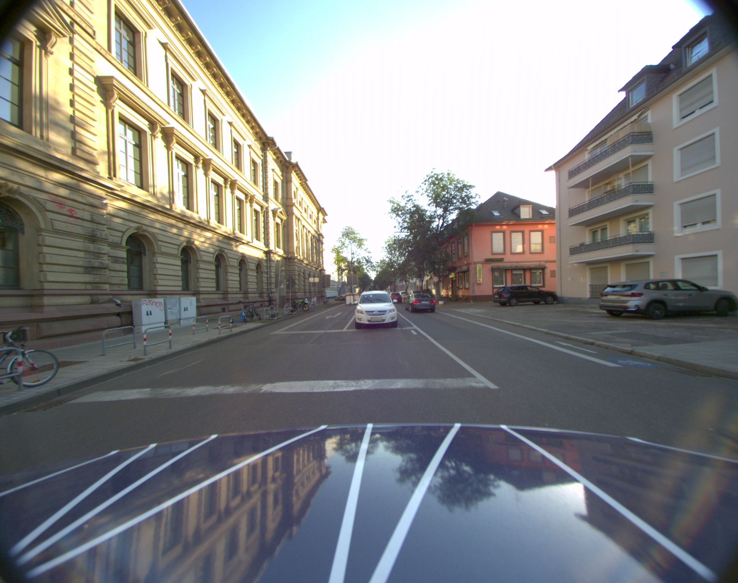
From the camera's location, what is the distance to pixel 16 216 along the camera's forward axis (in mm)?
7425

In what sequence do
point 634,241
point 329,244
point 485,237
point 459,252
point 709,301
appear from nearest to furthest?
point 709,301 < point 634,241 < point 485,237 < point 459,252 < point 329,244

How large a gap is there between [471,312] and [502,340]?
10.0 metres

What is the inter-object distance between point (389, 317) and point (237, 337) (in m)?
6.35

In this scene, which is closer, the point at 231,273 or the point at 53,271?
the point at 53,271

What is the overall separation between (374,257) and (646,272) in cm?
3795

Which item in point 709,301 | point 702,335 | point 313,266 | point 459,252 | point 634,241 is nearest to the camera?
point 702,335

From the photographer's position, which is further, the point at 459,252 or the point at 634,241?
the point at 459,252

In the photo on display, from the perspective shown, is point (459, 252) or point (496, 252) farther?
point (459, 252)

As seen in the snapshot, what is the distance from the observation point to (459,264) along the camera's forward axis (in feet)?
100

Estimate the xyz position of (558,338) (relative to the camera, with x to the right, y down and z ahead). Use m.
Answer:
(6.44, 1.52, 8.87)

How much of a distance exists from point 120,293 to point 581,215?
83.5 ft

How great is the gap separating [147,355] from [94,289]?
13.8ft

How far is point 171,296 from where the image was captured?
12958 mm

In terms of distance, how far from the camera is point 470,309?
21.3 meters

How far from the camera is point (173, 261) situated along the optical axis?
13.2 metres

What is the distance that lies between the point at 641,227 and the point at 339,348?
18662 mm

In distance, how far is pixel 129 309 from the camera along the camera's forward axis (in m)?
10.6

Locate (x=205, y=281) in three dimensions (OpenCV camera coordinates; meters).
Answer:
(-9.97, -0.78, 15.65)

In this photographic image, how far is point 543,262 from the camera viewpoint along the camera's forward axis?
89.0 ft

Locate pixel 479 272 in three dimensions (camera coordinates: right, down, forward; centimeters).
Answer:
(1131, -232, 2698)

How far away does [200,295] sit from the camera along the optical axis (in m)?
15.2

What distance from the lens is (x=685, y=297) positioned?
10.2 meters
